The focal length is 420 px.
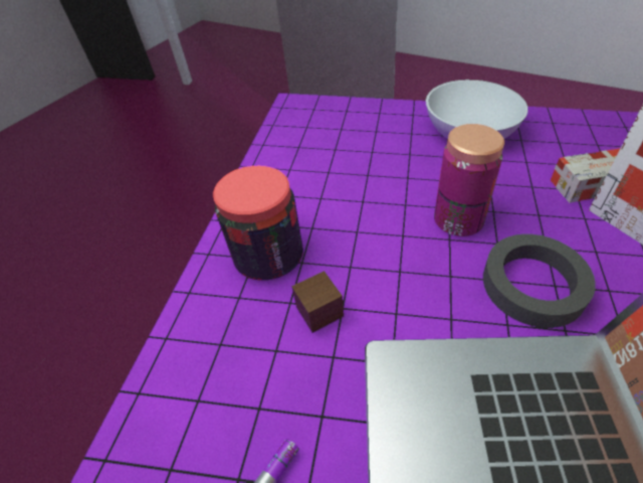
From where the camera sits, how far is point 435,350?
0.391m

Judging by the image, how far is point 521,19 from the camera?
2.378m

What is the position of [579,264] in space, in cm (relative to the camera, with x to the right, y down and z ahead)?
(27.8, 2.5, 42.9)

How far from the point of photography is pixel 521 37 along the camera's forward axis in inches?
96.11

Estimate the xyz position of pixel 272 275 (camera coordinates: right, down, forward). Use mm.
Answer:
(-52, 37, 470)

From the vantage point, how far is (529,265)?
1.523 feet

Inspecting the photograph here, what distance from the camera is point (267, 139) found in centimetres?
68.0

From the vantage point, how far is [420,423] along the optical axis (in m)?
0.347

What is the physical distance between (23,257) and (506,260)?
74.56 inches

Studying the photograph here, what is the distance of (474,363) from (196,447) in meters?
0.253

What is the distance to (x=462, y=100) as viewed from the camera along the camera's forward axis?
674 mm

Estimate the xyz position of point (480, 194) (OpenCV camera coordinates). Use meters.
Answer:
(0.175, -0.051, 0.448)

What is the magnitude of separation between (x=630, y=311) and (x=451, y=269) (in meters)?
0.177

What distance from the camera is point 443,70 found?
2639 millimetres

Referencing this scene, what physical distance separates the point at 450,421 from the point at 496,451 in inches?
1.62

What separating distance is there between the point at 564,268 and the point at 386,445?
276 millimetres

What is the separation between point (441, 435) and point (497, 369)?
0.269 ft

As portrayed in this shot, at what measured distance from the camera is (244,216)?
0.410 meters
